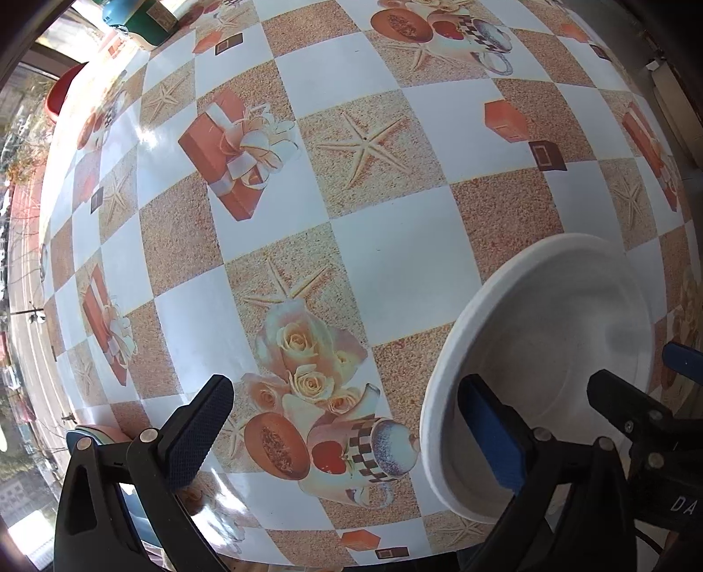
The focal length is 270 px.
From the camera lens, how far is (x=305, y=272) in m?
0.14

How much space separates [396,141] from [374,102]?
0.100 feet

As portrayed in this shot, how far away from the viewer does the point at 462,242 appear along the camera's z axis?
0.13 meters

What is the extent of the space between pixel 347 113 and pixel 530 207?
117 millimetres

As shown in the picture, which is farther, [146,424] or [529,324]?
[146,424]

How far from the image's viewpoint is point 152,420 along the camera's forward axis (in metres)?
0.17

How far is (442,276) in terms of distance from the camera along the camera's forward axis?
13.1cm

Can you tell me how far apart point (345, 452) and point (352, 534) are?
0.09 metres

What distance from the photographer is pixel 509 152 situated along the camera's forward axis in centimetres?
11.9

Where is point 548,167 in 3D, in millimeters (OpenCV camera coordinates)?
(122, -80, 116)

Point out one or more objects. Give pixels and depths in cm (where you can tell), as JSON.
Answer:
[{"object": "red bowl", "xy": [61, 92]}, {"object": "table", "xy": [395, 273], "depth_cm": 13.4}, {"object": "green container", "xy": [140, 22]}]

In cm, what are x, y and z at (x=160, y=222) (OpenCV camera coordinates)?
(-12.7, -5.3, 14.9)

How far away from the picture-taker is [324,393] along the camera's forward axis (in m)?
0.14

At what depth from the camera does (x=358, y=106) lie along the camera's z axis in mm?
127

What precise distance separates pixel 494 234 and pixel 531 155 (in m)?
0.06

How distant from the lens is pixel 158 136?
0.473 feet
